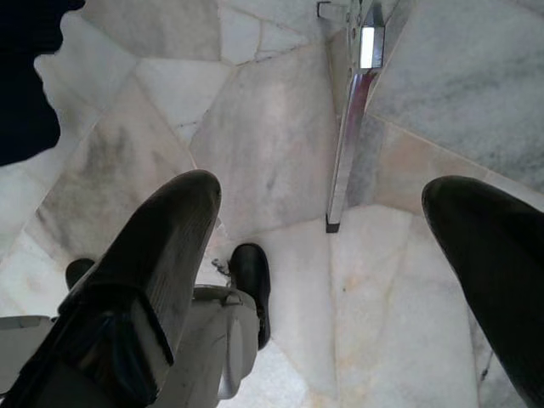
> Need the farther of the point at 2,185 and the point at 229,297 from the camera.
The point at 2,185
> The point at 339,392 — depth?
63.3 cm
> Range to the point at 339,93?
62.9 cm
> The point at 343,161 is how far from the camera?
44.5 cm
> The point at 371,348: more than 48 cm from the lens or not? Yes or no?
Yes
> For this image, determine the depth of the point at 219,195.
10.4 cm
